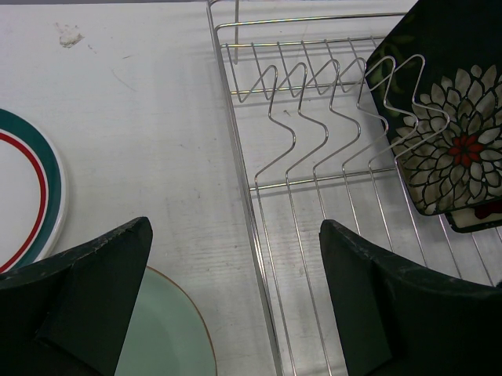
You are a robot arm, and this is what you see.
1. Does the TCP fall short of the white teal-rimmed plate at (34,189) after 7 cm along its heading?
Yes.
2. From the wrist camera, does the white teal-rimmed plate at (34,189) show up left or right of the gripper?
Left.
